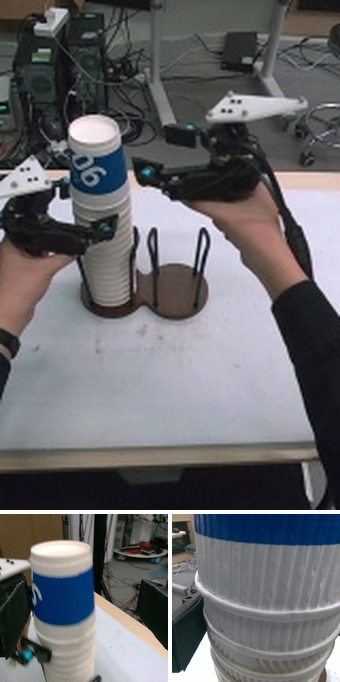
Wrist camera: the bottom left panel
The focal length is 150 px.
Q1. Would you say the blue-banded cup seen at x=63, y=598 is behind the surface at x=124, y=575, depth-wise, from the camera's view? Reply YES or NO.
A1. NO.

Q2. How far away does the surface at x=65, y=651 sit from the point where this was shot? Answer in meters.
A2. 0.168 m.

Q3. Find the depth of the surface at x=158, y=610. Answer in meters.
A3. 0.089 m.

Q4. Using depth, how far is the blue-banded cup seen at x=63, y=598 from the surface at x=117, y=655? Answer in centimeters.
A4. 33.0 cm.

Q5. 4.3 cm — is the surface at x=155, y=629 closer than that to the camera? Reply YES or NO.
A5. NO.

